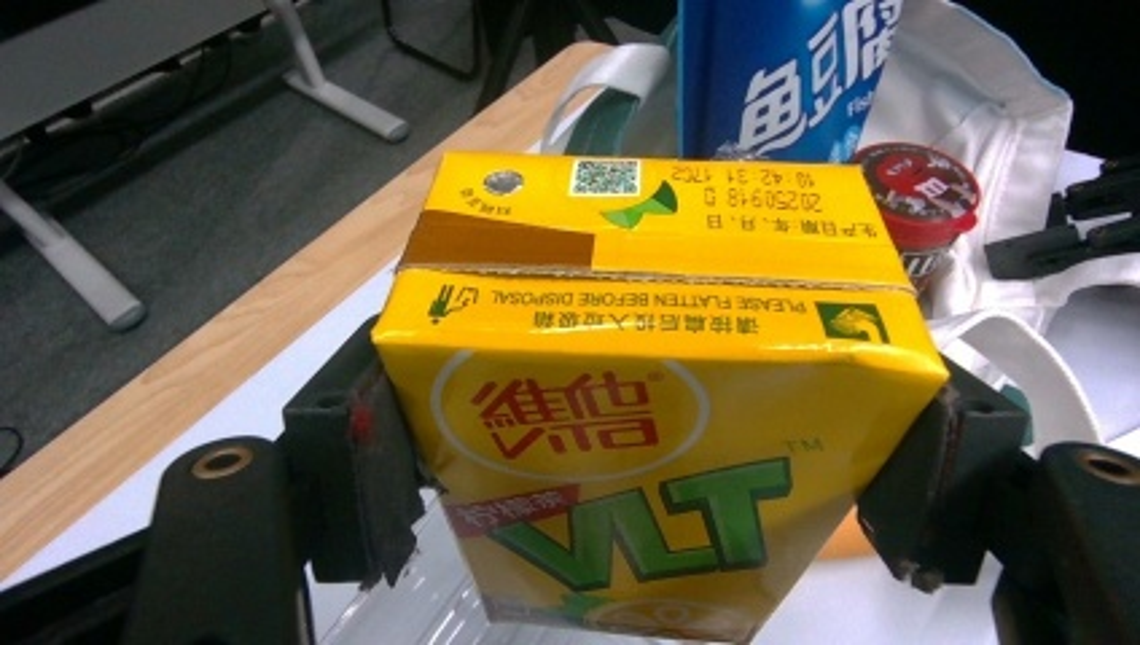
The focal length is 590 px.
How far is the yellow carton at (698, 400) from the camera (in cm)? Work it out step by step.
Actual size ≈ 6.8 cm
Endpoints: (397, 390), (926, 409)
Size in pixels = √((926 − 397)² + (409 − 390)²) = 529 px
Depth = focal length × actual size / size in pixels = 590 × 6.8 / 529 = 7.6 cm
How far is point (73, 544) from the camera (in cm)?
28.4
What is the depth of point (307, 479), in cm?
7.0
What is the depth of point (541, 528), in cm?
10.0
